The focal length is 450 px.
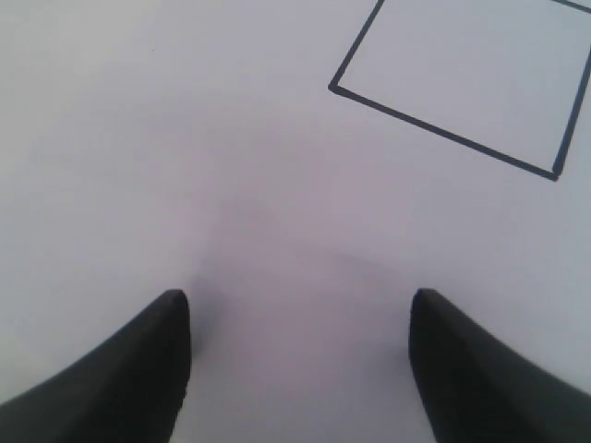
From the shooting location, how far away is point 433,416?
4.06 inches

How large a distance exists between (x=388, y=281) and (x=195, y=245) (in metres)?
0.06

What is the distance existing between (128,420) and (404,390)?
0.242 ft

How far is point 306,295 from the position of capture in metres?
0.14

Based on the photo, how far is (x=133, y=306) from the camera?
13.3cm

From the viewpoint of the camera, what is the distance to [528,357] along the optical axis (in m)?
0.13

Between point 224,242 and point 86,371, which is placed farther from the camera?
point 224,242

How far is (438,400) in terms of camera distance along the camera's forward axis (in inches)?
3.94

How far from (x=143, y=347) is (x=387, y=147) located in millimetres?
102

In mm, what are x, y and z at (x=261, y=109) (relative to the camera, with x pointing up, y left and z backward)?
(33, 11, -161)

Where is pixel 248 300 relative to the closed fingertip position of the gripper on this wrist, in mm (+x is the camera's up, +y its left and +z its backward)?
(3, 15, -14)

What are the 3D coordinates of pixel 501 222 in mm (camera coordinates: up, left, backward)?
(-7, -66, -144)

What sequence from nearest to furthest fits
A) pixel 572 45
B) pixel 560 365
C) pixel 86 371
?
1. pixel 86 371
2. pixel 560 365
3. pixel 572 45

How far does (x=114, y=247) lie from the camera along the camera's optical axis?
0.14 m

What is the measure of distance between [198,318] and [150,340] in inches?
1.62

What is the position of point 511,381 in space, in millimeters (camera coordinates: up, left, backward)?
(-30, -36, -75)

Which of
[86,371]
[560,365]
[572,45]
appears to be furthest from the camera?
[572,45]

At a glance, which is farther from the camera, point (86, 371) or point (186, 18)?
point (186, 18)

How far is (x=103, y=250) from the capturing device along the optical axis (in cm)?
14.1

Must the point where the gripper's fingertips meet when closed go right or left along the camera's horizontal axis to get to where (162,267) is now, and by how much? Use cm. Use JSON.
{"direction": "left", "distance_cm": 4.1}

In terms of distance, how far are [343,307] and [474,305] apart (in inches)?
1.51

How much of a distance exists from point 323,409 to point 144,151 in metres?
0.10

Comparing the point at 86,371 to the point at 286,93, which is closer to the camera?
the point at 86,371

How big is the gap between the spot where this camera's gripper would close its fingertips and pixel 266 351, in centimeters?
1.6

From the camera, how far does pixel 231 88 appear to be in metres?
0.17

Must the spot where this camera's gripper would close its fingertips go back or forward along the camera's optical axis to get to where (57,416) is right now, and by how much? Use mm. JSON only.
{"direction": "back", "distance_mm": 54}

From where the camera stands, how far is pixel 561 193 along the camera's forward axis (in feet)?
0.49
